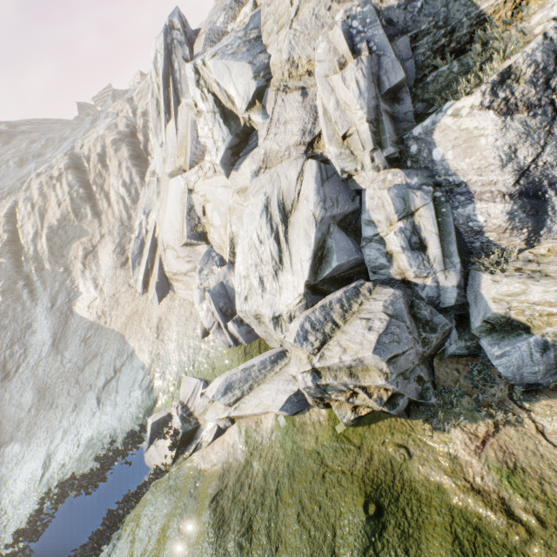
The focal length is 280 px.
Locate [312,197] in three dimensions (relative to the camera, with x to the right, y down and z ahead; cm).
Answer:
(106, -249, 860)

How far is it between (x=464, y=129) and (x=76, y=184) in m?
35.3

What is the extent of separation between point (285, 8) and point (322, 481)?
14.7 meters

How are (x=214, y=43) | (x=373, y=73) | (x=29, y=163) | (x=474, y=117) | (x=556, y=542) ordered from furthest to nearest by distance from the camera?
(x=29, y=163) > (x=214, y=43) > (x=373, y=73) > (x=474, y=117) > (x=556, y=542)

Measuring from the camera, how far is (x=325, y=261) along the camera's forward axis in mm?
8234

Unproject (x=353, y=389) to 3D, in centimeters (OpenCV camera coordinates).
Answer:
(179, 264, 664)

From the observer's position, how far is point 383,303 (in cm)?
652

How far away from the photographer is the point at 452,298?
22.6 ft

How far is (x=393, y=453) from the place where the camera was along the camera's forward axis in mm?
6223

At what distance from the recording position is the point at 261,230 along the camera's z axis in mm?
10055

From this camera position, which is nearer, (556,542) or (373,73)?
(556,542)

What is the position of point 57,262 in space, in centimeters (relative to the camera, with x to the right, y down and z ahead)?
(-2029, -148, 2552)

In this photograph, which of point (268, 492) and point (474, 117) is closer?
point (474, 117)

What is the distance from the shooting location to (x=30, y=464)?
15.5 meters

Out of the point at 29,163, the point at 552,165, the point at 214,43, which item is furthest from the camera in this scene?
the point at 29,163

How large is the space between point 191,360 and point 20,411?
14.5 m

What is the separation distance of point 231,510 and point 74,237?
28.1 metres

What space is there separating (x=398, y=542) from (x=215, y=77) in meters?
15.7

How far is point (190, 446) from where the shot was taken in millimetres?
10461

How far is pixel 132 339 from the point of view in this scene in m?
17.5

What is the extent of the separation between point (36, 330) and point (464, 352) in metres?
28.6

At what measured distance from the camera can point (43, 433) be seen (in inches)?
650

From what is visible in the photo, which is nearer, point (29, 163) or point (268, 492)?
point (268, 492)
